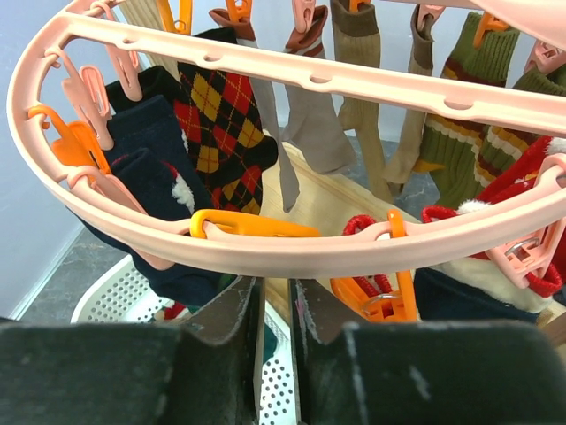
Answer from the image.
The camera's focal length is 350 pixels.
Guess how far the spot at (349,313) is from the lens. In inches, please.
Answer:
approximately 3.3 inches
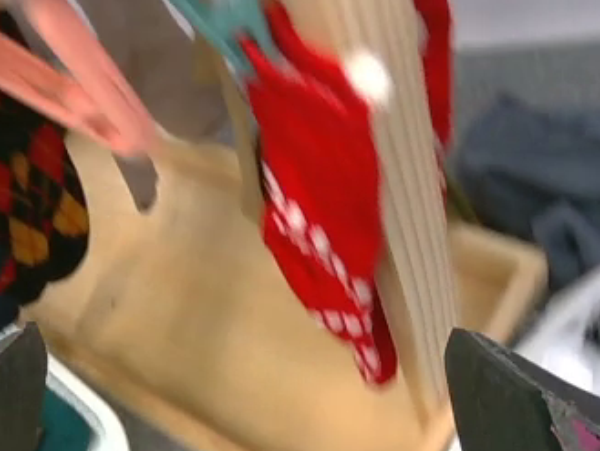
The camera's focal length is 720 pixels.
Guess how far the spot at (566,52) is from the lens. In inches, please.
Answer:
approximately 27.1 inches
